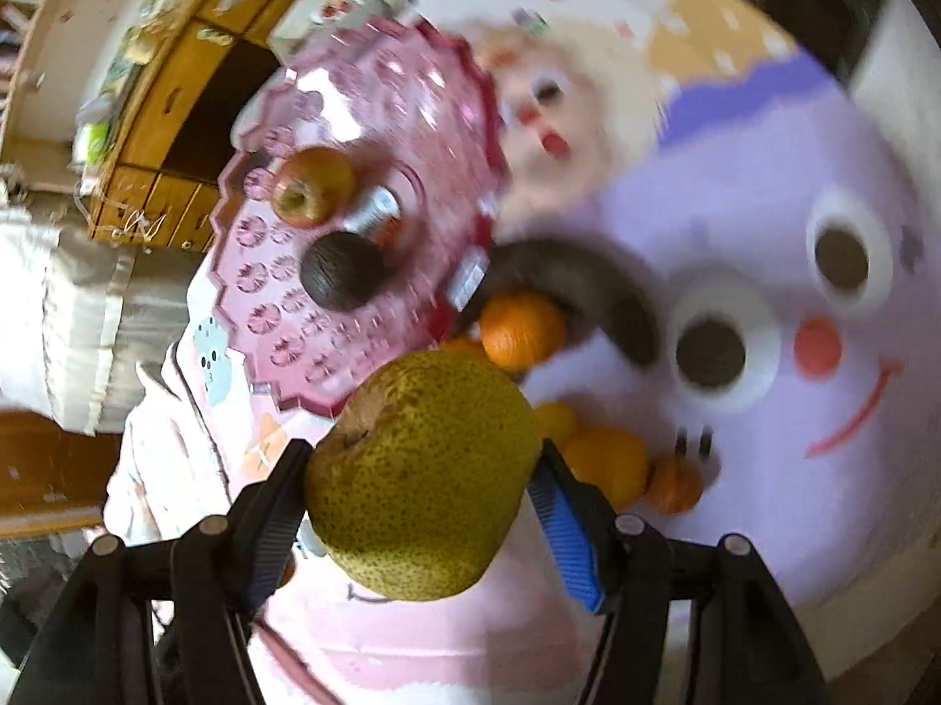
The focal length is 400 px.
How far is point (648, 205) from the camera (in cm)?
18.1
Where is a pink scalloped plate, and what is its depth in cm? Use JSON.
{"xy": [387, 93], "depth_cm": 25.1}
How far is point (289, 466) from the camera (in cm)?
10.1
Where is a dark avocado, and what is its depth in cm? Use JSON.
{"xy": [344, 269], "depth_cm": 24.6}
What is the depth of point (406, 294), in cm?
25.5
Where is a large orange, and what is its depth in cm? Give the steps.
Location: (522, 325)
Edges: (483, 345), (560, 310)
Span in the image = sqrt((560 - 483)**2 + (345 - 310)**2) = 85 px
Real span ~ 4.2 cm
Distance = focal length * real span / span in the image = 400 * 4.2 / 85 = 19.8 cm
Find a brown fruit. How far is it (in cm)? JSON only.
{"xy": [674, 487], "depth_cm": 15.2}
